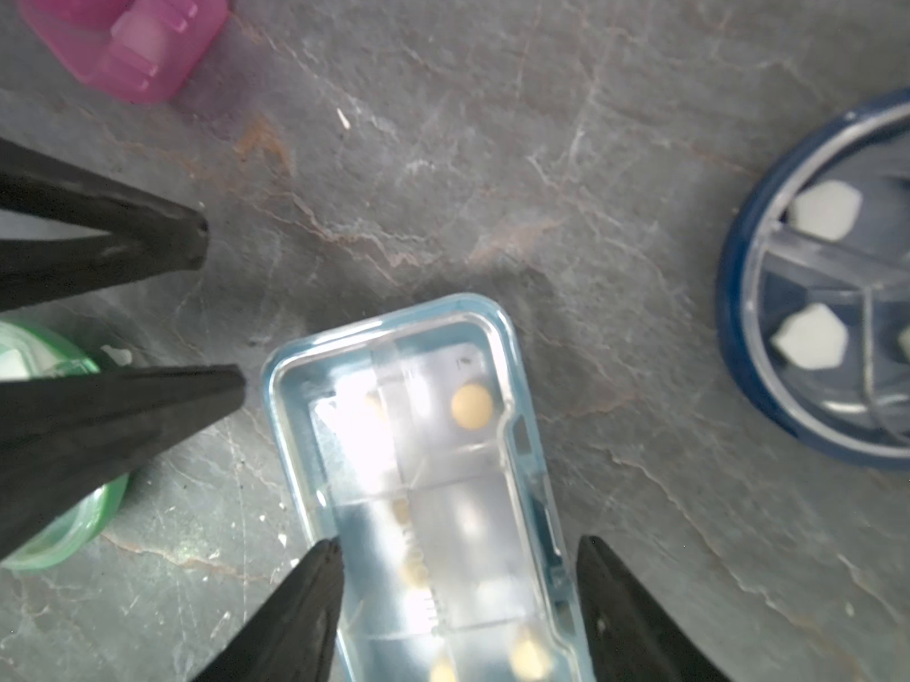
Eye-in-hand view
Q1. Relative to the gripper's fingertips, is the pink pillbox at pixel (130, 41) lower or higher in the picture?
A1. higher

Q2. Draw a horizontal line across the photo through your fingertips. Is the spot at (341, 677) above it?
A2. no

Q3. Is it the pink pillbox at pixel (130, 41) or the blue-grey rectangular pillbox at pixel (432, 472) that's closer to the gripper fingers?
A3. the blue-grey rectangular pillbox

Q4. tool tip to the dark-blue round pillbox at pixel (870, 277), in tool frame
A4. 95 millimetres to the right, then 60 millimetres up, then 23 millimetres forward

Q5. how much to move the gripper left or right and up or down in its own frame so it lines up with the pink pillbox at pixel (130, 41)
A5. 81 millimetres to the left, then 107 millimetres up

